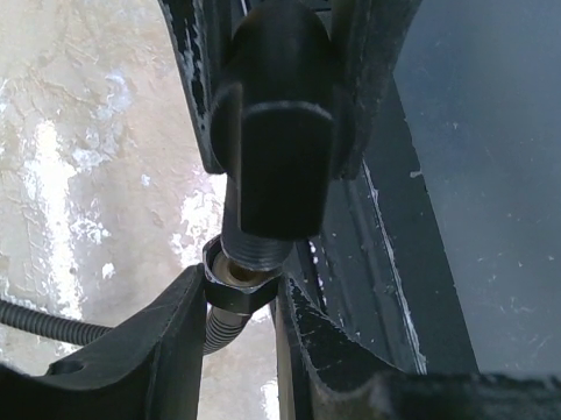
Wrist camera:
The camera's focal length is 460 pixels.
Query: Estimate the distance from the camera to the hose nut at pixel (235, 282).
1. 0.128 m
2. 0.062 m
Result: 1
Query: Going by depth from the camera, is pixel (171, 189) the nearer one relative to pixel (207, 86)?
1. No
2. Yes
Result: 1
Query: Who's closer to the camera, pixel (464, 7) or pixel (240, 362)?
1. pixel (240, 362)
2. pixel (464, 7)
Result: 1
Query: please estimate depth for pixel (153, 308)
1. 0.107 m
2. 0.212 m
3. 0.027 m
4. 0.054 m
Result: 1
Query: need distance the hose nut at pixel (235, 282) to pixel (207, 86)
1. 0.061 m
2. 0.192 m
3. 0.340 m
4. 0.108 m
Result: 1
Query: Based on this photo, what's the distance between pixel (464, 7) and pixel (240, 362)?
1. 0.387 m
2. 0.847 m
3. 1.854 m
4. 0.177 m
Result: 1
Query: So how far away from us is pixel (318, 250) in this picture?
1. 0.350 m
2. 0.222 m
3. 0.090 m
4. 0.141 m
Result: 1
